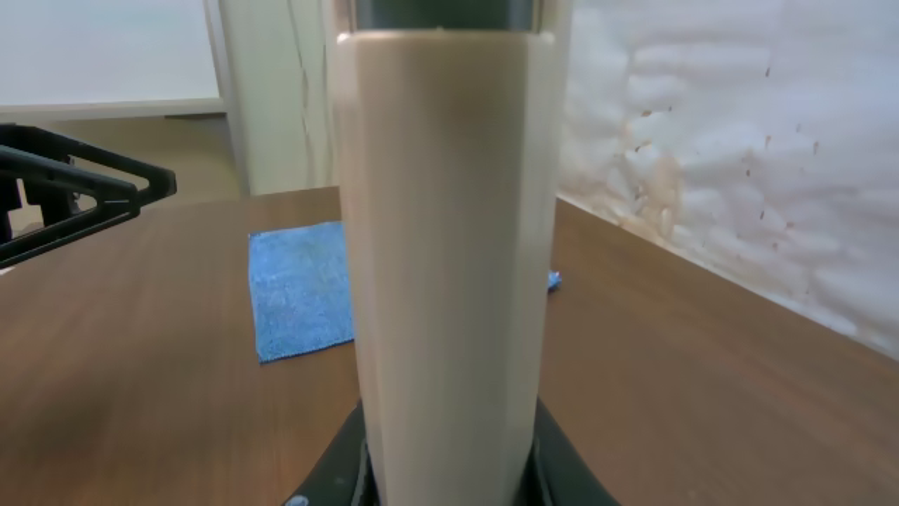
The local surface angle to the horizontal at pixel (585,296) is 0 deg.
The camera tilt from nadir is 65 deg.
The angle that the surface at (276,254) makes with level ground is 1 deg.
